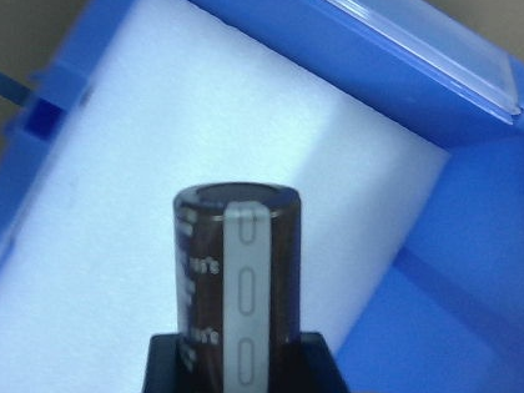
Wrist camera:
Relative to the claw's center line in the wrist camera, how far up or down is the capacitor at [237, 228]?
4.6 centimeters up.
